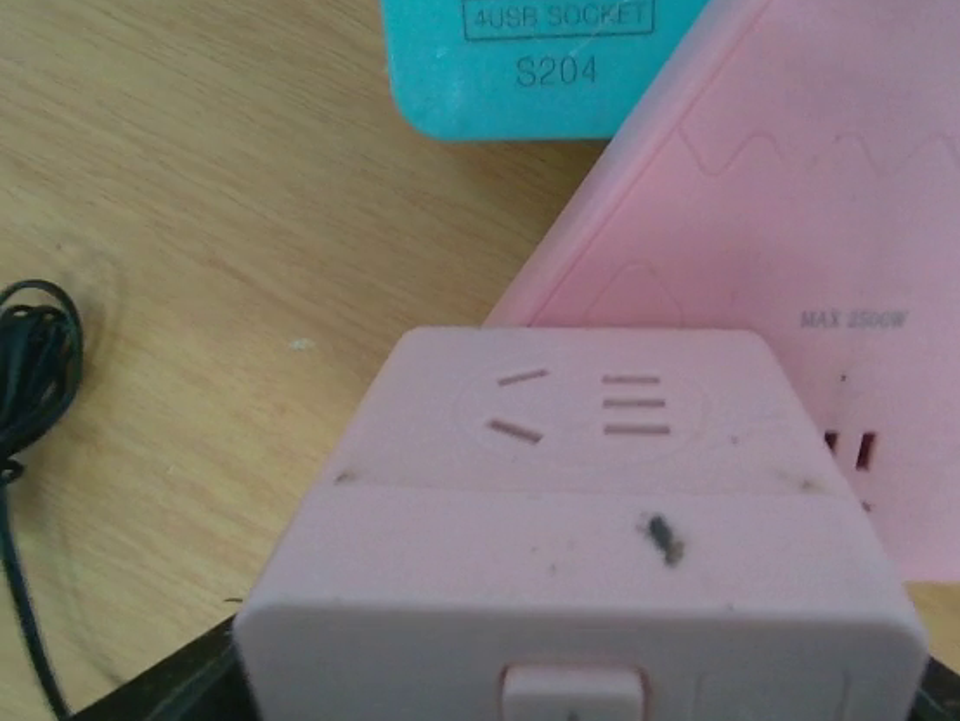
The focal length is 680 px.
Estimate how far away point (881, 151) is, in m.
0.092
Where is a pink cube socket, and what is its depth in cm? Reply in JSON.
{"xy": [581, 552], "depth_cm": 6.3}
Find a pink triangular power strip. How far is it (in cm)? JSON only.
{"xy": [867, 272], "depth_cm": 9.6}
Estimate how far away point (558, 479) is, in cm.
7.2
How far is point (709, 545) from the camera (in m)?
0.064
